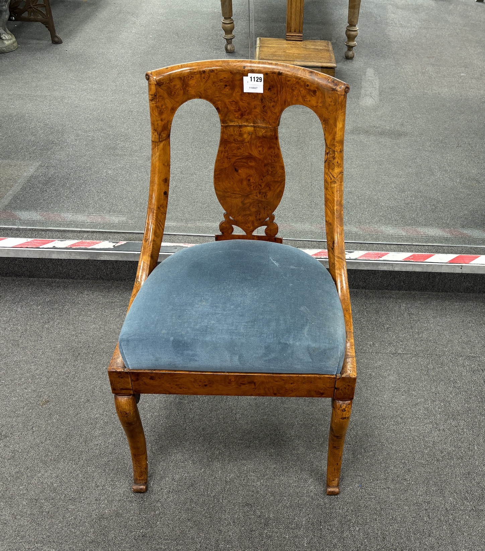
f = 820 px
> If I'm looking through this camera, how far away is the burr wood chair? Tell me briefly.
Looks like 1.64 m.
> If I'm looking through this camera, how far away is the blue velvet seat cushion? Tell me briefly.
Looks like 1.55 m.
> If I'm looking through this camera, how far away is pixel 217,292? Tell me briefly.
Looks like 1.59 m.
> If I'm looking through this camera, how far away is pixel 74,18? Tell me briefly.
Looks like 2.07 m.
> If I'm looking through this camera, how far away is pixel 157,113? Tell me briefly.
Looks like 1.64 m.
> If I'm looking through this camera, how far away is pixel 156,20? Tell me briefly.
Looks like 2.07 m.
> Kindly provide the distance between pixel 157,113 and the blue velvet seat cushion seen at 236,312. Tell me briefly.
approx 0.44 m
